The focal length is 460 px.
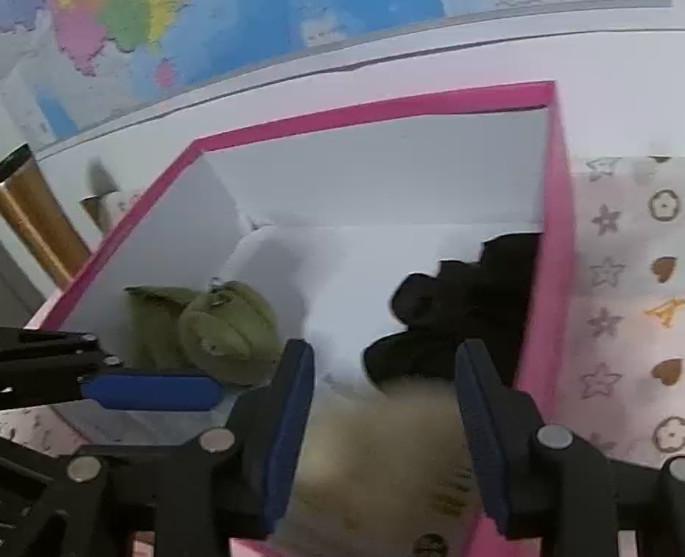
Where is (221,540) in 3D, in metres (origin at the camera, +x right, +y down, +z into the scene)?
(-0.022, 0.046, 0.069)

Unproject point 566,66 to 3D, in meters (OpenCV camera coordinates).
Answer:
(0.127, -0.121, 0.218)

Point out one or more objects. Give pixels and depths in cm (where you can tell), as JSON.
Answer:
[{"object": "black soft scrunchie", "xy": [460, 293], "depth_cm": 20.9}, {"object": "blurred cream fluffy plush", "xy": [379, 426], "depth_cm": 22.5}, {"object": "pink-rimmed white box", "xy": [556, 249]}, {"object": "green plush toy", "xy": [232, 330], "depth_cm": 25.4}]

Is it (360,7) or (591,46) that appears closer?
(591,46)

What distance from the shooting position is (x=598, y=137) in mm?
237

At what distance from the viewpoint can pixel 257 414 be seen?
9.7cm

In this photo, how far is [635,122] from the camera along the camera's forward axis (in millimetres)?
218

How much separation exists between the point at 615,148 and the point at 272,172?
254 mm

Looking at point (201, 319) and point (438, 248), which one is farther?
point (438, 248)

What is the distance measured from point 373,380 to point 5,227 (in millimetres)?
1463

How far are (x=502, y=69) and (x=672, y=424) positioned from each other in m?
0.221

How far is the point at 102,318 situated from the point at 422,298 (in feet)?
0.756

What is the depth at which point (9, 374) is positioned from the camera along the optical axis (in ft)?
0.481

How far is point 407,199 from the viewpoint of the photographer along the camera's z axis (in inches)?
12.45

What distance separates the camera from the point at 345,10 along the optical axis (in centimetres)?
25.5

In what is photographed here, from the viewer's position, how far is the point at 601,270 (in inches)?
9.62

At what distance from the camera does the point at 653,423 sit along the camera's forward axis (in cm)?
17.4

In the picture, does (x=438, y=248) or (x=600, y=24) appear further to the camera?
(x=438, y=248)
